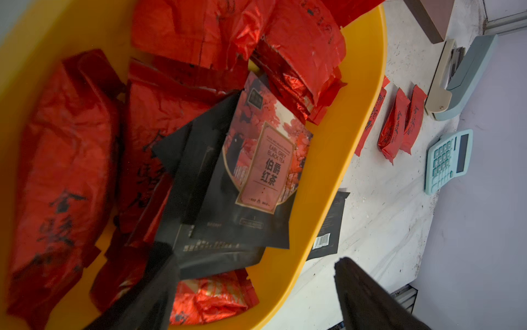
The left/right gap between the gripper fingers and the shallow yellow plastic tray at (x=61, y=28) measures 6 centimeters to the left.
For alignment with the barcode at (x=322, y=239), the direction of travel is right.
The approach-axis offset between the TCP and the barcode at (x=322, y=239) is 12 centimeters.
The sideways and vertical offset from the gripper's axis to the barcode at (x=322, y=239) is 9 centimeters to the right and 11 centimeters down.
